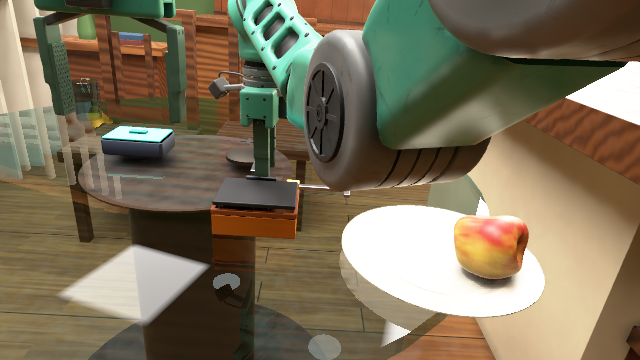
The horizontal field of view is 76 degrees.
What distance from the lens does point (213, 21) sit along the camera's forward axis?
10.064ft

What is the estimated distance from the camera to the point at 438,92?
0.166m

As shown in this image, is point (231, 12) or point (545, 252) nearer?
point (231, 12)

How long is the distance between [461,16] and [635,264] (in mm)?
1024

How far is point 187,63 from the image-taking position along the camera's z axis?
1.962m

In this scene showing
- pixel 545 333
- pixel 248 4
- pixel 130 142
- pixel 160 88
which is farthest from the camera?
pixel 160 88

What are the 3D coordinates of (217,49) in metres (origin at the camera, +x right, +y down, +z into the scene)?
(-0.811, -1.032, 3.223)

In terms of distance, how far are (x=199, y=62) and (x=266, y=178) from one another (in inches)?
114.16

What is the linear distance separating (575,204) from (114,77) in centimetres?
200.7

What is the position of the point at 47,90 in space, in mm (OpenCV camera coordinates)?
(-1773, -582, 2652)

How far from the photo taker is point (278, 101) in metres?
0.604

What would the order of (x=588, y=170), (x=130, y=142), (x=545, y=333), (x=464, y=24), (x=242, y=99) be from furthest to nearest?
(x=545, y=333) > (x=588, y=170) > (x=130, y=142) > (x=242, y=99) > (x=464, y=24)

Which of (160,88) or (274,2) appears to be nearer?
(274,2)

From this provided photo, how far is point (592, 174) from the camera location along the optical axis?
3.271 ft

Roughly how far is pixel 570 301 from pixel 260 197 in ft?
2.954

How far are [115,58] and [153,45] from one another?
72.4cm

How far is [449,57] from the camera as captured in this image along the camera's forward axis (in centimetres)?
15.4

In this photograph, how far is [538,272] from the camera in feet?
1.820

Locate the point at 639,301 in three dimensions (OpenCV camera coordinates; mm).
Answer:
(727, 277, 927)

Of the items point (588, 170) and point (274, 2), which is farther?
point (588, 170)

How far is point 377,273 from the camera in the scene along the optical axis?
52.8cm

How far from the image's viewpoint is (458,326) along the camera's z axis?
1.555 meters

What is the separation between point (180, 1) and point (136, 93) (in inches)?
80.57
